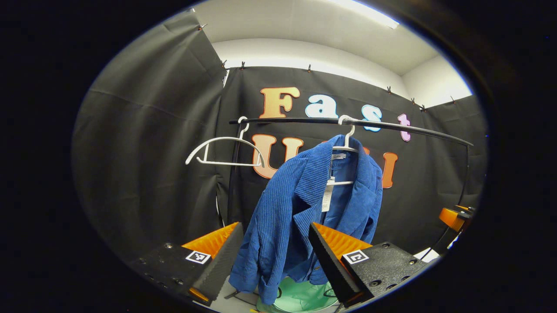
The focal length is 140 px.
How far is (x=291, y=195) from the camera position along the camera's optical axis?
0.824ft

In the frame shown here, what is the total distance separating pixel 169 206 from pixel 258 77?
118.2 cm

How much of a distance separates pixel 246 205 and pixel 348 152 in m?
0.859

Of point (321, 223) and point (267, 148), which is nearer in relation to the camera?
point (321, 223)

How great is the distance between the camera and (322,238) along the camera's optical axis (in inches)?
4.03

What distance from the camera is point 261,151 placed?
2.978 ft

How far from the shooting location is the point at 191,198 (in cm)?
72.4

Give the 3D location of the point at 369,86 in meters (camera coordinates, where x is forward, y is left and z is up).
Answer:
(0.877, -0.824, 0.733)

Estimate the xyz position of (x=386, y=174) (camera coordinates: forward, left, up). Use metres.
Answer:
(0.829, -0.841, -0.142)

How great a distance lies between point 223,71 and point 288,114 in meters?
0.713

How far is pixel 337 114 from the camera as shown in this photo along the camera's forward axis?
0.884 metres

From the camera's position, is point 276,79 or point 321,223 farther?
point 276,79

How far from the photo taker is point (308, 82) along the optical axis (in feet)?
3.021

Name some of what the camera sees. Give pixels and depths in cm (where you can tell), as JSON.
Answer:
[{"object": "curved black rail", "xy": [391, 127], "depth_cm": 26.2}, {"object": "empty white hanger", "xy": [223, 150]}, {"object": "blue corduroy jacket", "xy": [300, 217], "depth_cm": 23.6}, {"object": "pale green laundry hamper", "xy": [300, 299]}]

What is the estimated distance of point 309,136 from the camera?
0.883m

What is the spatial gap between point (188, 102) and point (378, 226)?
5.594 feet

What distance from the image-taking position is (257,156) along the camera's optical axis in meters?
0.924

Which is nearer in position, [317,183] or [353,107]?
[317,183]
